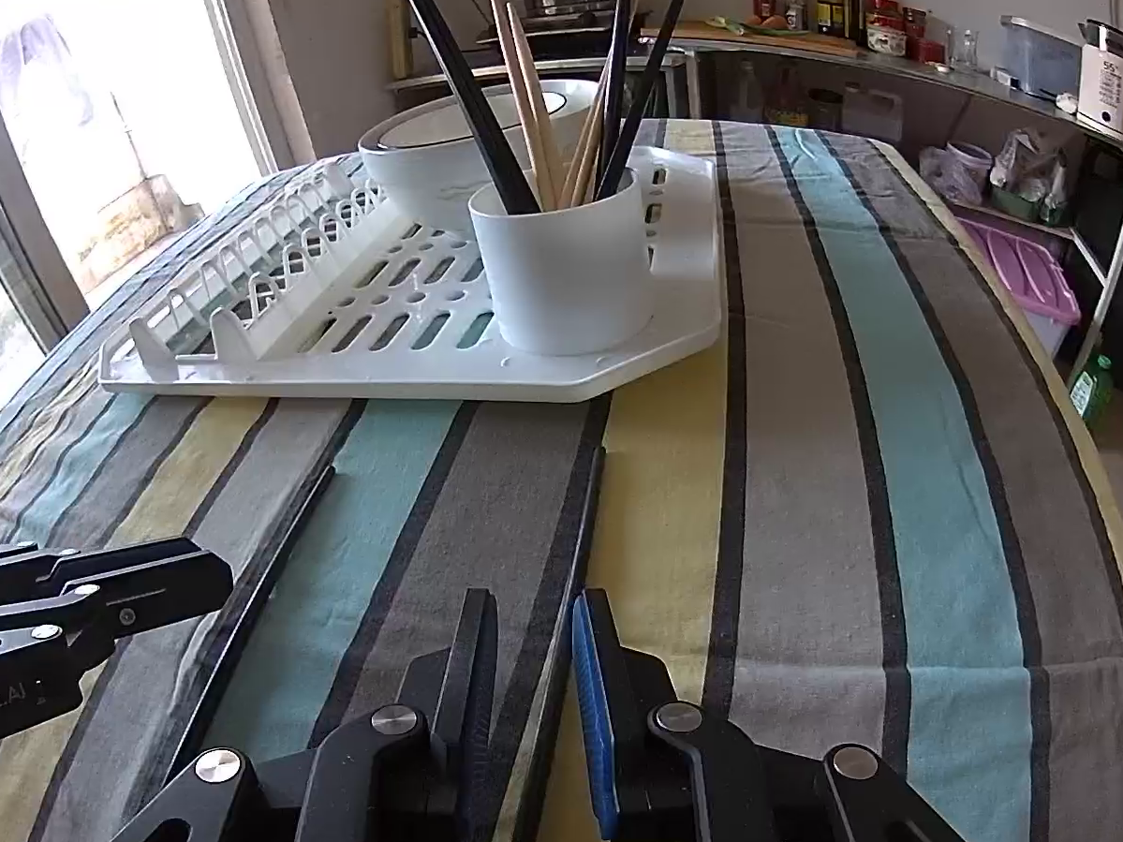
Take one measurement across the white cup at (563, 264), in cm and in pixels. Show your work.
Real span ~ 6.3 cm
Endpoints: (486, 274), (648, 255)
Span in pixels = sqrt((648 - 486)**2 + (274 - 255)**2) = 163 px
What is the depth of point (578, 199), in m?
0.219
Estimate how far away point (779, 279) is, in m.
0.264
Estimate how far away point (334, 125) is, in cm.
111.4
